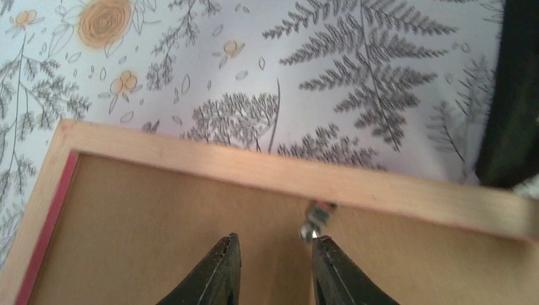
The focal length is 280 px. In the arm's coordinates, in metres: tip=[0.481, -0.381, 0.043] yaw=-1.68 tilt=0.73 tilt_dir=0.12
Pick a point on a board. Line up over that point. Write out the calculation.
Board: at (147, 213)
Where the gripper would land: (283, 248)
Error right in the image ≈ -0.063 m
Error up in the image ≈ 0.015 m
Image right, in the arm's axes = (cos(yaw), sin(yaw)) = (cos(-1.68), sin(-1.68)) = (-0.109, -0.994)
Image up, in the arm's axes = (-sin(yaw), cos(yaw)) = (0.994, -0.109)
Move = error right · image right + error up · image up = -0.063 · (-0.109, -0.994) + 0.015 · (0.994, -0.109) = (0.022, 0.061) m
Target = tip + move = (0.481, -0.381) + (0.022, 0.061) = (0.503, -0.320) m
Length of the move = √(0.022² + 0.061²) = 0.065 m
Already lined up (within 0.02 m)? 0.065 ≥ 0.02, so no
